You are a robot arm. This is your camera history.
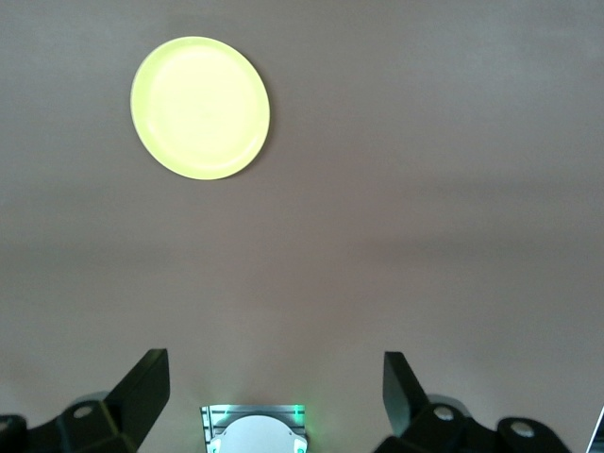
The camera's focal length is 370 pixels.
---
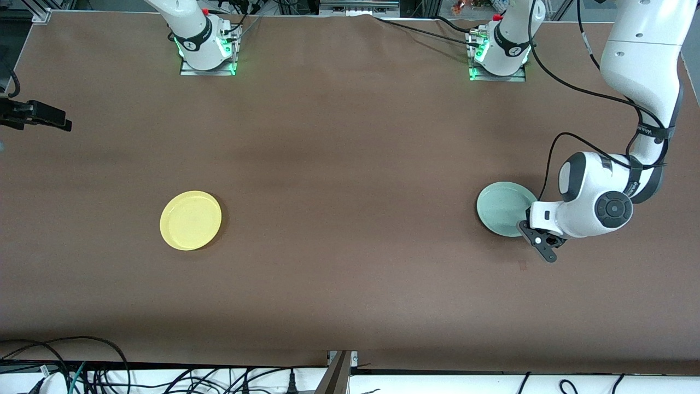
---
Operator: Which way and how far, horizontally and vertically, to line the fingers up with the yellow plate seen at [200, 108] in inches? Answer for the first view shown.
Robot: Move 5.1 inches left and 7.3 inches up.
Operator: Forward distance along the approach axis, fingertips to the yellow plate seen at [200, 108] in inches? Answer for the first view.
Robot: 14.4 inches from the fingertips.
